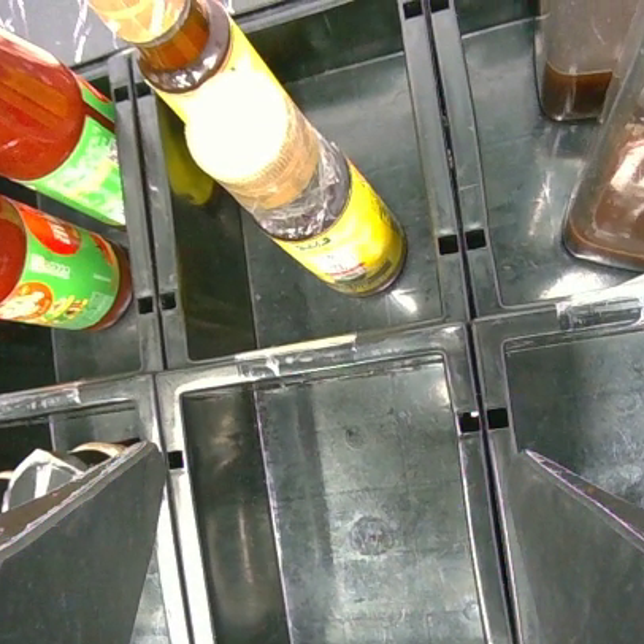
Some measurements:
Fingertips to the tray near (352, 62): how far? Reply in plain English. -> 23.9 cm.
